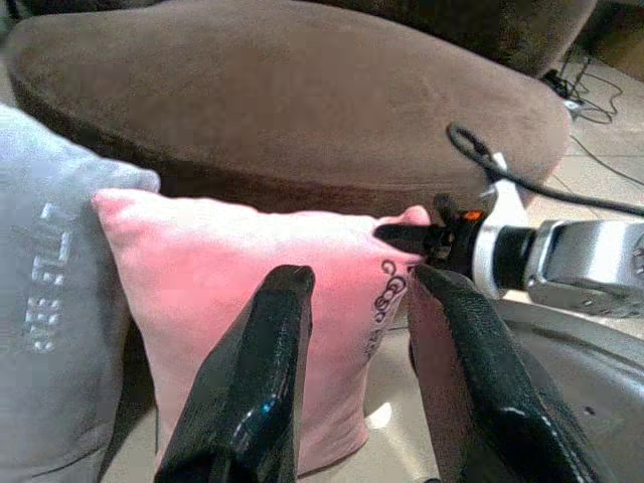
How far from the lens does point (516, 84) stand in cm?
58.1

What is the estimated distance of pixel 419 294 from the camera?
93mm

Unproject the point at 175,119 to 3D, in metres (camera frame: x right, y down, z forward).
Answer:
(-0.136, -0.113, 0.368)

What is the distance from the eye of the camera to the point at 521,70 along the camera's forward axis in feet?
2.232

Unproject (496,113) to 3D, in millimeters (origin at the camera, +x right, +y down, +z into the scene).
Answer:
(207, -157, 490)

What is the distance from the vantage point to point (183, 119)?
368mm

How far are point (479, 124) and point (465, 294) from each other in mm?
439

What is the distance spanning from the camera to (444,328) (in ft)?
0.238

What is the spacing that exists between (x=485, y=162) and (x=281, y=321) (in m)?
0.388

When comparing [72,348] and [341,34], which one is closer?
[72,348]

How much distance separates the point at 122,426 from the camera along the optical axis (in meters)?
0.497

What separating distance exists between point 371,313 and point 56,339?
275 mm

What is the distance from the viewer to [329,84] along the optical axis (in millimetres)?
422

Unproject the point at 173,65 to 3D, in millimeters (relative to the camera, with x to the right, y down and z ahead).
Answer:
(-149, -174, 397)

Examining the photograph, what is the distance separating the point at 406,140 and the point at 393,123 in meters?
0.023

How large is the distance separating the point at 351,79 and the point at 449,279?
0.396 metres

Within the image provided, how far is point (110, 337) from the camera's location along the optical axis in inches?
15.06

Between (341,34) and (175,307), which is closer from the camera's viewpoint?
(175,307)

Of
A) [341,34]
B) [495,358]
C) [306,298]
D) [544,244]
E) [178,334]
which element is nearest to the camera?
[495,358]

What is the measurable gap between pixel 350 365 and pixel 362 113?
9.80 inches

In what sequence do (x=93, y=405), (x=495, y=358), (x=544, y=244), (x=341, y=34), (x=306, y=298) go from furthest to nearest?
(x=341, y=34), (x=93, y=405), (x=544, y=244), (x=306, y=298), (x=495, y=358)

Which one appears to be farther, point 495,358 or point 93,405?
point 93,405

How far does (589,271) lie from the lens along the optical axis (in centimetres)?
23.9
